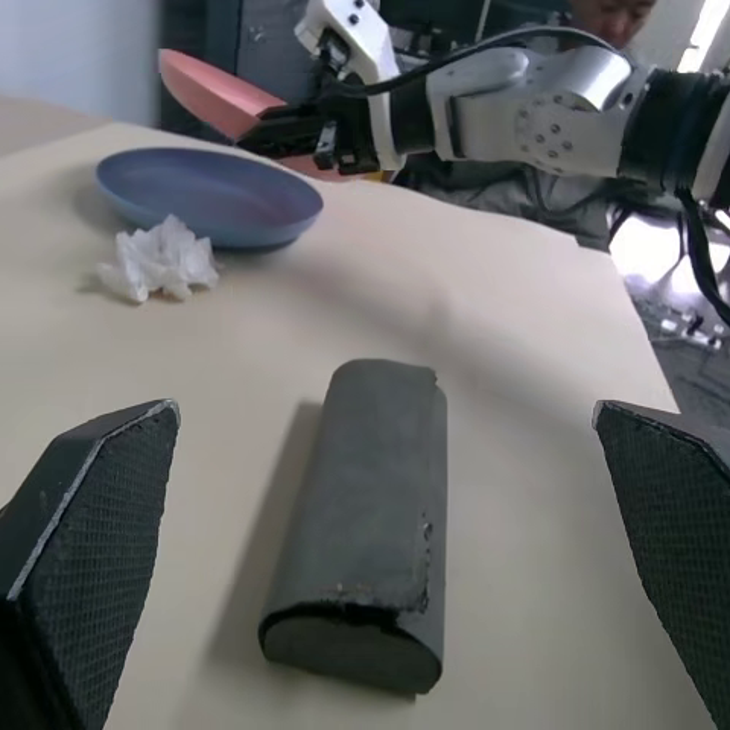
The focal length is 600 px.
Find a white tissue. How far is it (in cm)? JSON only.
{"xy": [165, 259], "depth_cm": 39.8}
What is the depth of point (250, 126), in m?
0.43
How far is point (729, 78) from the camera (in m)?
0.29
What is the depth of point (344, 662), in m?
0.20
